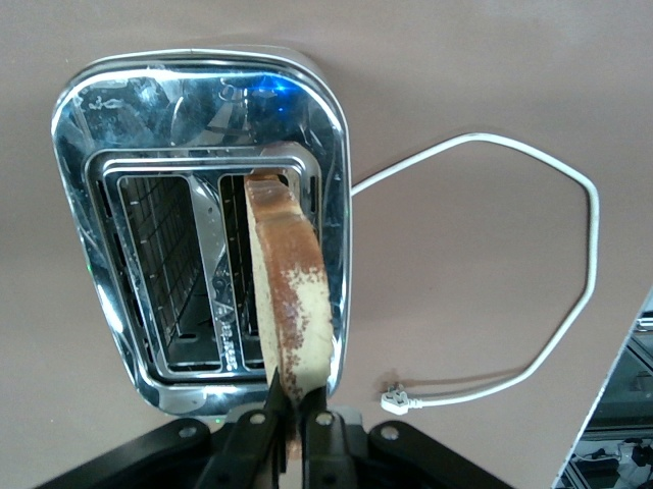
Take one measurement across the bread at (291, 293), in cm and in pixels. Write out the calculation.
Real size ≈ 8.6 cm
Opposite edges: (281, 184), (301, 399)
Size in pixels = sqrt((301 - 281)^2 + (399 - 184)^2) = 216 px
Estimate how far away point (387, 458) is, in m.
0.103
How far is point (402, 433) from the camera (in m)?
0.108
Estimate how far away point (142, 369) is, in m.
0.267
